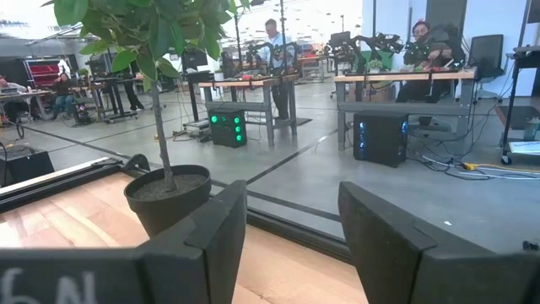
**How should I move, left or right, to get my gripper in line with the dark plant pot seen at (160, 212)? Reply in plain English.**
In this image, the dark plant pot seen at (160, 212) sits on the gripper's left.

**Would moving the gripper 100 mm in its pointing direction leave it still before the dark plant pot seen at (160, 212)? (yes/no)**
yes

